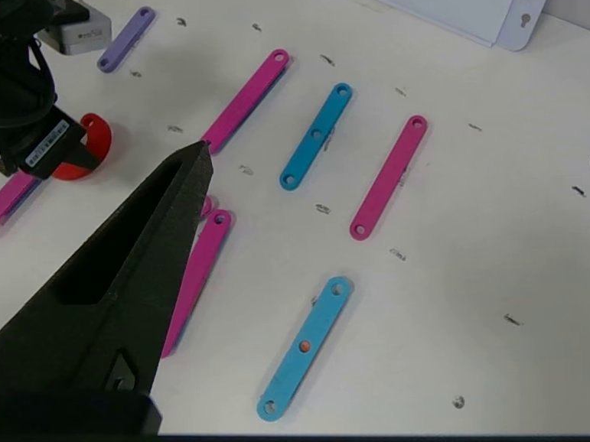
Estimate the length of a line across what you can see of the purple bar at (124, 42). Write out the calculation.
Actual size ≈ 8.8 cm
Opposite edges: (102, 71), (151, 7)
Size in the image = √((151 − 102)² + (71 − 7)²) = 81 px
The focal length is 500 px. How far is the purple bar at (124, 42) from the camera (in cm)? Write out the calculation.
Depth = focal length × actual size ÷ size in the image = 500 × 8.8 ÷ 81 = 54.3 cm
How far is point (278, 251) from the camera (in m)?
0.429
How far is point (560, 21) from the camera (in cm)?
49.8
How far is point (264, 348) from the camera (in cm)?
39.9
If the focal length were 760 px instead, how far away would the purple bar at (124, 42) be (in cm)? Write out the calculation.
Depth = focal length × actual size ÷ size in the image = 760 × 8.8 ÷ 81 = 82.6 cm
